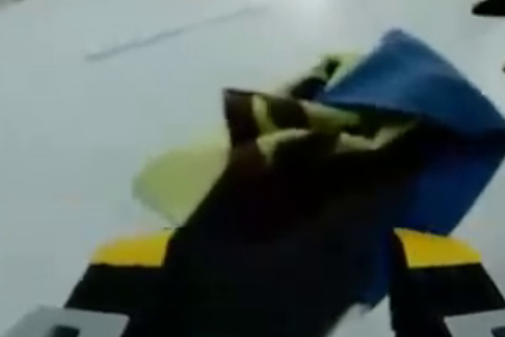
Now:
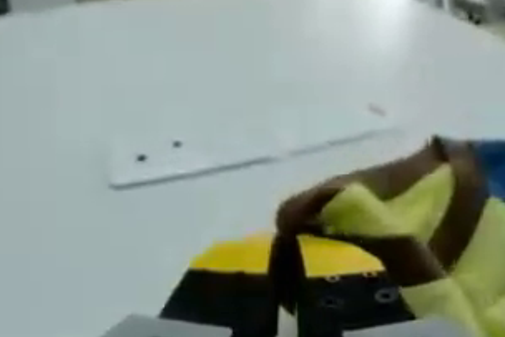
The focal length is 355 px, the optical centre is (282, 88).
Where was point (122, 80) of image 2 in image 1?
[82, 22]
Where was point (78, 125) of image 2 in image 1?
[61, 45]
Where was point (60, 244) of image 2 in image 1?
[64, 85]
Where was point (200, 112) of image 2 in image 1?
[134, 23]
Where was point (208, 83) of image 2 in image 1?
[137, 11]
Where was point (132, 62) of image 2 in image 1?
[86, 13]
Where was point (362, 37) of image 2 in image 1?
out of view
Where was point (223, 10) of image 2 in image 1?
out of view
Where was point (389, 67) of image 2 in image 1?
out of view
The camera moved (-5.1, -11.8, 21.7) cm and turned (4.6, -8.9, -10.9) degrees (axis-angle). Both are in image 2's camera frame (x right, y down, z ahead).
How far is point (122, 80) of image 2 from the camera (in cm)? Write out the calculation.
Match in image 1: (82, 22)
Lens distortion: too large to triangulate
Estimated depth ≈ 38.3 cm
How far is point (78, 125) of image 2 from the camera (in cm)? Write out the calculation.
Match in image 1: (61, 45)
Lens distortion: too large to triangulate
Estimated depth ≈ 29.9 cm
